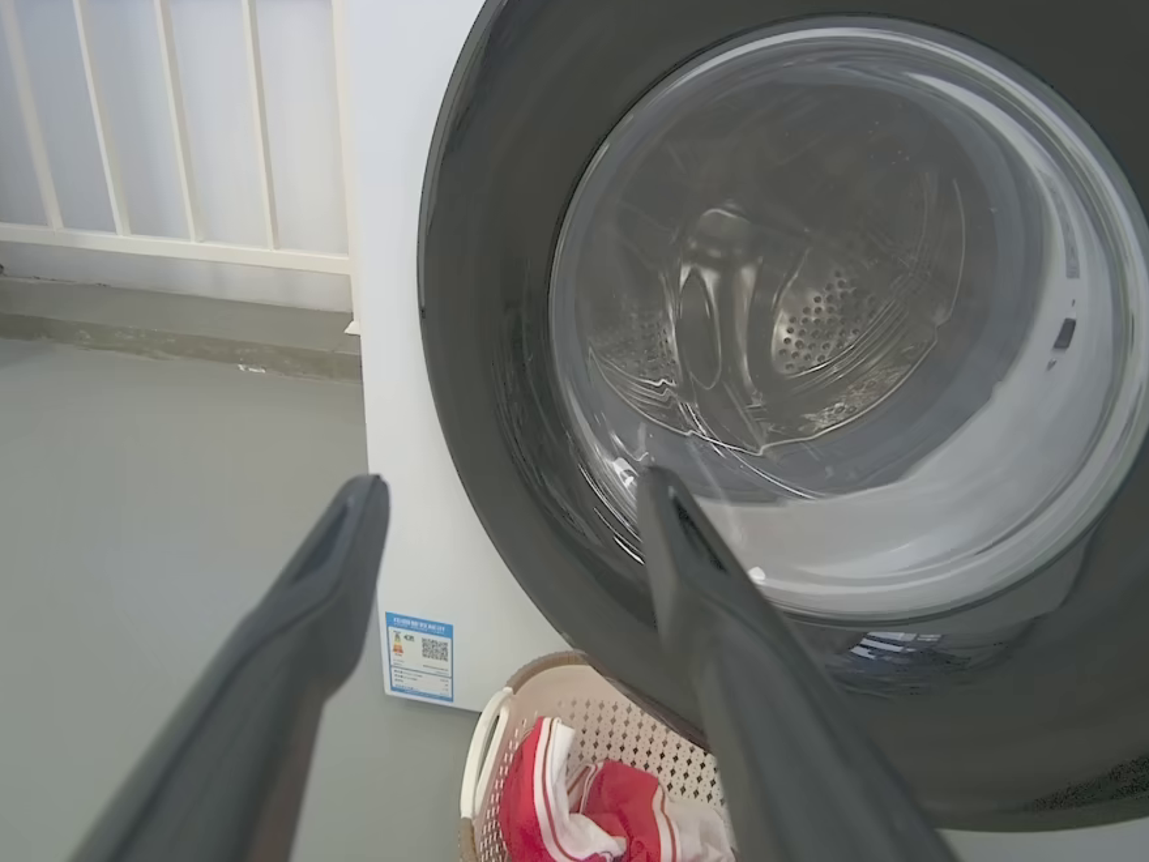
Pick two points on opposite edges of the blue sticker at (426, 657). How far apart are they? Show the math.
Real span ≈ 6.3 cm
Opposite edges: (387, 657), (452, 657)
Apparent span = 452 - 387 = 65 px
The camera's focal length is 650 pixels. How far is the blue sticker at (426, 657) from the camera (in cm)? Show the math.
Depth = focal length · real span / apparent span = 650 · 6.3 / 65 = 63.0 cm
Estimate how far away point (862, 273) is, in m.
0.43
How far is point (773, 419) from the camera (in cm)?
48.2
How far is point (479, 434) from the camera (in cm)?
44.5
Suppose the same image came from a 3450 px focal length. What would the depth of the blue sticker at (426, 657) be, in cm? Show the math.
Depth = focal length · real span / apparent span = 3450 · 6.3 / 65 = 334.4 cm
